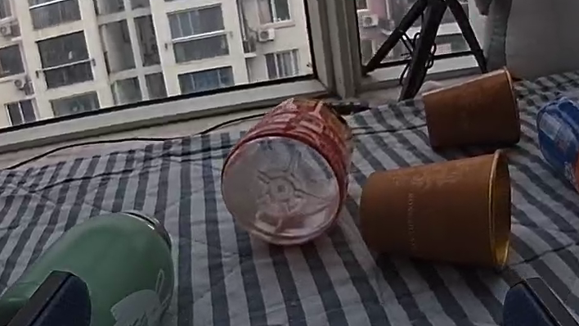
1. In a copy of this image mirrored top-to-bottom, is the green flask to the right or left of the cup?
left
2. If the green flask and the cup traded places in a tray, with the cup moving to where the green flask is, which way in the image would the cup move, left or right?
left
